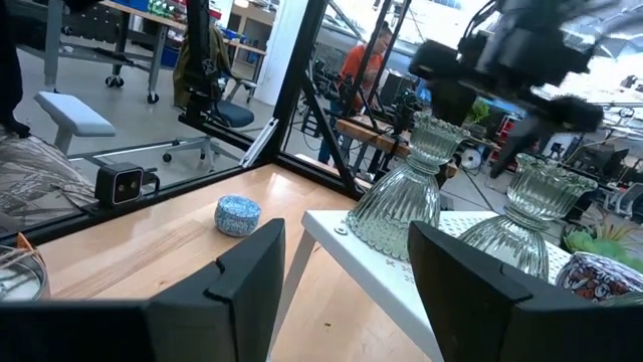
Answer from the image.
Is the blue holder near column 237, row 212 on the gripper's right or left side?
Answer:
left
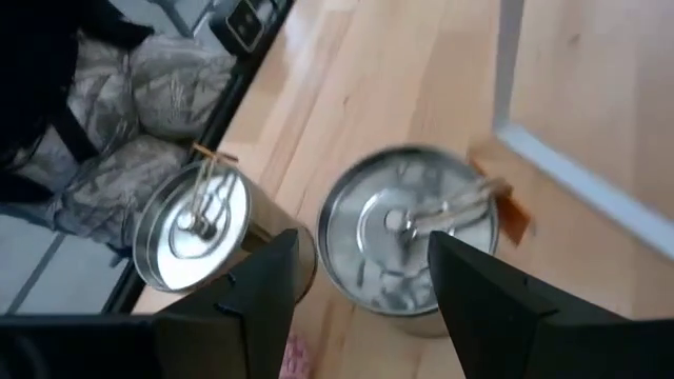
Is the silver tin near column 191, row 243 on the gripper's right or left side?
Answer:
left
